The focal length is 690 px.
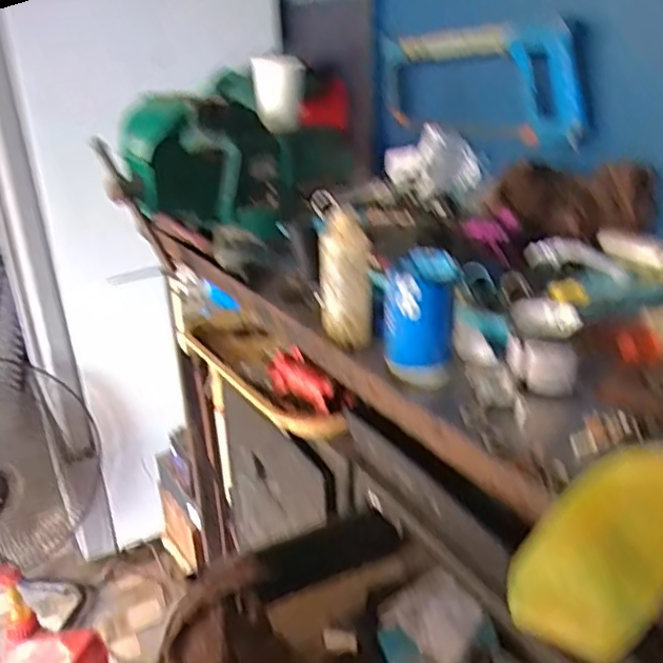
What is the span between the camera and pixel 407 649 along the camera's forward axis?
23.33 inches

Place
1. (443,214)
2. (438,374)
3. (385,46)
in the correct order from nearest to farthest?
(438,374), (443,214), (385,46)

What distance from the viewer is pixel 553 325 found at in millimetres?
542

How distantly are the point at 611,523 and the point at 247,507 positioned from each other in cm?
85.1

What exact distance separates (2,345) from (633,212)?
1.940 m

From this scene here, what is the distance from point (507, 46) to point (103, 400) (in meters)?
1.167

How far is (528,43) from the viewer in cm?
82.8

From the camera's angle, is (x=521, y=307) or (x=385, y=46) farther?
(x=385, y=46)

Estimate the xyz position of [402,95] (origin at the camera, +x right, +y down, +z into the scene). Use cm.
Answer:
(11.5, -38.3, 111.7)

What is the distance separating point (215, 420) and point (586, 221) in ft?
2.185

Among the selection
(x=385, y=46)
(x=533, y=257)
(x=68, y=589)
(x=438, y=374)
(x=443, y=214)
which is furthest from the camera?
(x=68, y=589)

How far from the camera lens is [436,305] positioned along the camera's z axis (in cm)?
51.7

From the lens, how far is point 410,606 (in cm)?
62.8

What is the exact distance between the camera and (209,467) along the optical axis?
1237mm

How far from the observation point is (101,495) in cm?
155.7

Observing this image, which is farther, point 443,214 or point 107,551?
point 107,551

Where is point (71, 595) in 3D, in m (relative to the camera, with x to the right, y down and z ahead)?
(-0.601, 0.609, 1.592)

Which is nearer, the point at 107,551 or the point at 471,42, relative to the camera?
the point at 471,42

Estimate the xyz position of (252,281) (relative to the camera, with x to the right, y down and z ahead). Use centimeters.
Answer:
(-9.0, -5.7, 78.4)

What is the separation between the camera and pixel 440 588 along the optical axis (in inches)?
25.21

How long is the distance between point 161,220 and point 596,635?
815 millimetres

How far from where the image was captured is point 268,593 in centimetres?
59.8

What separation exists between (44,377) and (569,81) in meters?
1.184
